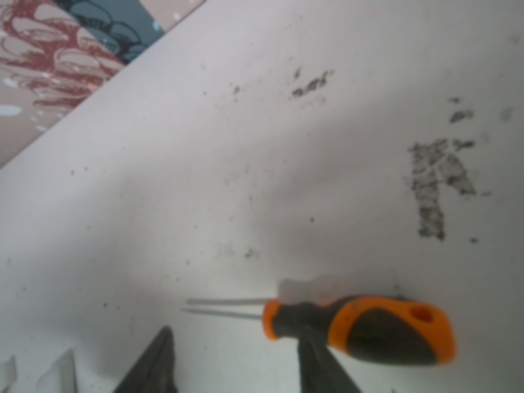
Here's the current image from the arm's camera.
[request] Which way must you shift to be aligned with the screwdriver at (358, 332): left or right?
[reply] right
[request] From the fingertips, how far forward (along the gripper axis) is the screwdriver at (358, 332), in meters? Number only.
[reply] 0.006
